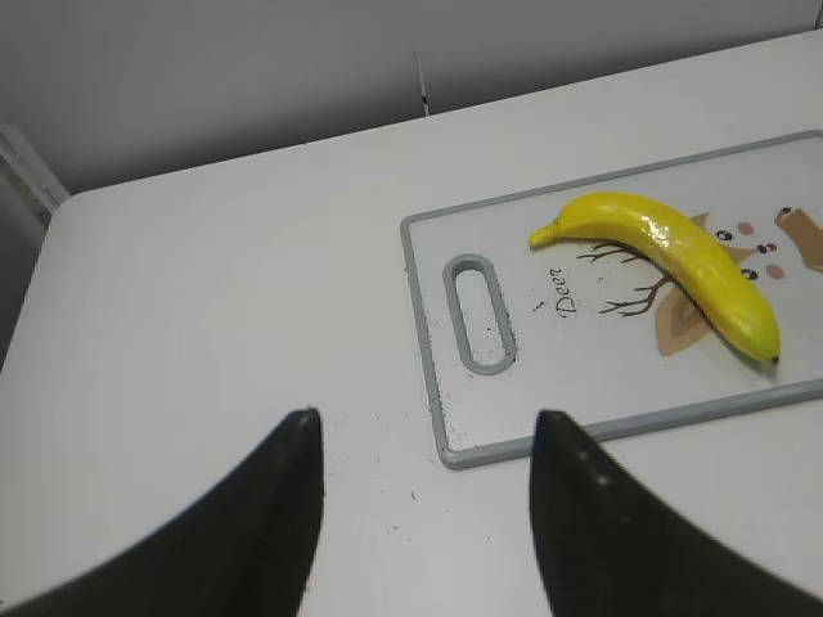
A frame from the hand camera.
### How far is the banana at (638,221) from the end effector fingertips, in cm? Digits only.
38.3

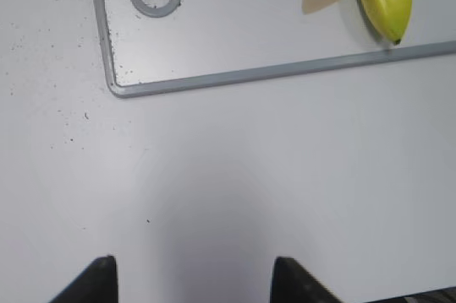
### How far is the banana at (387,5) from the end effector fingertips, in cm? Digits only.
27.5

